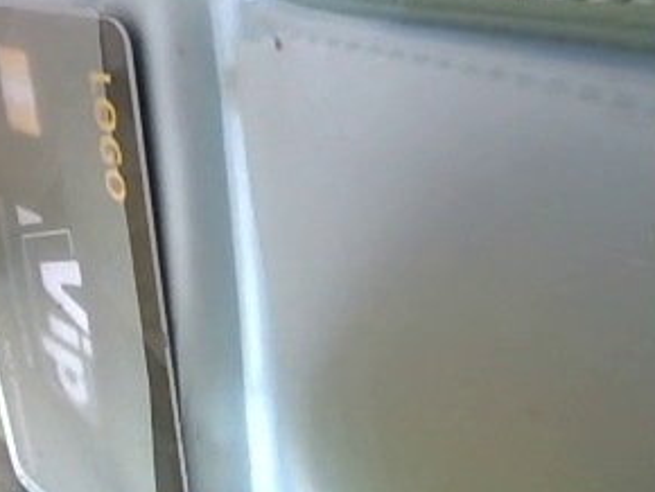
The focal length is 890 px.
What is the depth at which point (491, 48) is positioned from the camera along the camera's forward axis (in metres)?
0.068

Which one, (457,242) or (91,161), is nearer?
(457,242)

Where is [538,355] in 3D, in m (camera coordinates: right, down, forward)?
(0.016, 0.009, 0.073)

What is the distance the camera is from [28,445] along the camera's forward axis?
0.145 meters

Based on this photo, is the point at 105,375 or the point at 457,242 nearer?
the point at 457,242

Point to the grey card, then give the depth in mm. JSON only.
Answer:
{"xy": [59, 294], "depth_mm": 117}

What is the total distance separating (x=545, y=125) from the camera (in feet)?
0.217

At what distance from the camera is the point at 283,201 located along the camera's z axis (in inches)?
3.43

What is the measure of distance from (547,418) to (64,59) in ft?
0.205

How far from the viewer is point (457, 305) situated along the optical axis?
7.6 centimetres

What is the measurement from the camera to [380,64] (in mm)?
74

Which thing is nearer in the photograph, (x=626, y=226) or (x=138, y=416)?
(x=626, y=226)

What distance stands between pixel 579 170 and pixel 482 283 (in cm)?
1.3

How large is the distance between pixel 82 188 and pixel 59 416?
0.044m

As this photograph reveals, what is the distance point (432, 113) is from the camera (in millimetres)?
72

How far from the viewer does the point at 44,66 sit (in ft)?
0.329

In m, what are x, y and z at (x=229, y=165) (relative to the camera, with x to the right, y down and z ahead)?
(-0.010, -0.008, 0.091)

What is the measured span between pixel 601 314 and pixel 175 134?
44mm
